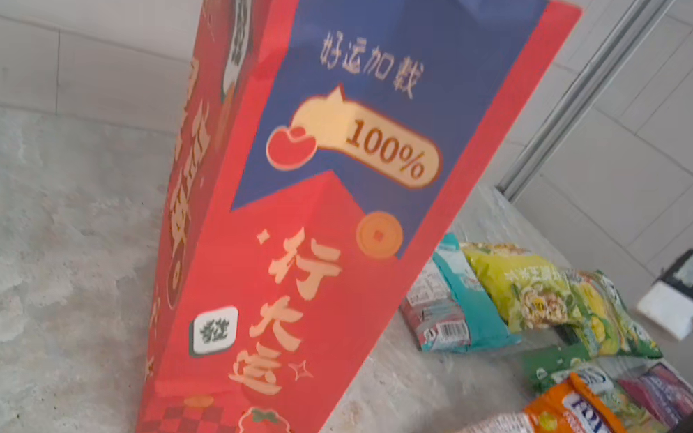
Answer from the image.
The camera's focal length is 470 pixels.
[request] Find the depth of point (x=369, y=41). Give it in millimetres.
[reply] Its depth is about 154 millimetres.
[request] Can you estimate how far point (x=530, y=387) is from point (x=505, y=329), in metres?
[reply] ~0.064 metres
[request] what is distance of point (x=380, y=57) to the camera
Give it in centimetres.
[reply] The camera is 15.7 centimetres from point (x=380, y=57).
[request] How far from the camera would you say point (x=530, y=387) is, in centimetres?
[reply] Around 46.9 centimetres.
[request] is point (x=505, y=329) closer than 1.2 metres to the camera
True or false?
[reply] True
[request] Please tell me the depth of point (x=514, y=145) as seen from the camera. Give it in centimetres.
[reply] About 94.0 centimetres from the camera.
